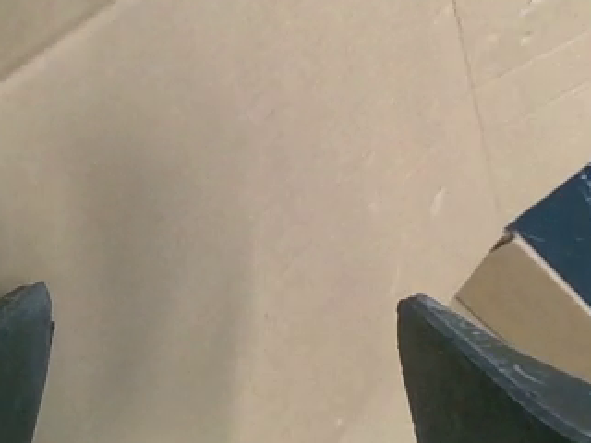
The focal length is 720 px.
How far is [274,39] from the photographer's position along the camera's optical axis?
0.579ft

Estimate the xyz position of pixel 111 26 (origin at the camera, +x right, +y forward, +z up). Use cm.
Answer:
(-3.6, 13.9, 3.8)

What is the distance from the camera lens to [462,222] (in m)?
0.284

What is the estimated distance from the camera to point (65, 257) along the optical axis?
0.484 feet

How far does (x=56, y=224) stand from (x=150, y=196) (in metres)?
0.025

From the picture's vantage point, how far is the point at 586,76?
31.1 cm

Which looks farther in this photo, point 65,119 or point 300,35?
point 300,35

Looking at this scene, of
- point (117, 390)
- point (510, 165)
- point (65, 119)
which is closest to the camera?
point (65, 119)

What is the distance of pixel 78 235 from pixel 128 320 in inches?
1.10

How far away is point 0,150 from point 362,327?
156mm

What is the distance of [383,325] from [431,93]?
0.282 feet

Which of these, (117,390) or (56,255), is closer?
(56,255)

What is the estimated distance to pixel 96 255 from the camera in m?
0.154

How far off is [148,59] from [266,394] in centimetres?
11.6

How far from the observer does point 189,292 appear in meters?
0.181

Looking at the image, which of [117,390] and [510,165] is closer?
[117,390]

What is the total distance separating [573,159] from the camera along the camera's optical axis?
0.330 m

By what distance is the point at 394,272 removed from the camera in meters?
0.258

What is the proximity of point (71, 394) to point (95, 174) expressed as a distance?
0.167 feet

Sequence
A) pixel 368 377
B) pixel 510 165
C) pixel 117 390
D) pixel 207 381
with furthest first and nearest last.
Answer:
pixel 510 165 → pixel 368 377 → pixel 207 381 → pixel 117 390

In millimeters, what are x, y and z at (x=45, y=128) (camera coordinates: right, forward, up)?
(-48, 135, 18)

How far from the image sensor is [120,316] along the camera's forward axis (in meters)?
0.165

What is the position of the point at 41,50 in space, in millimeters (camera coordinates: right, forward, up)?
(-47, 129, 31)
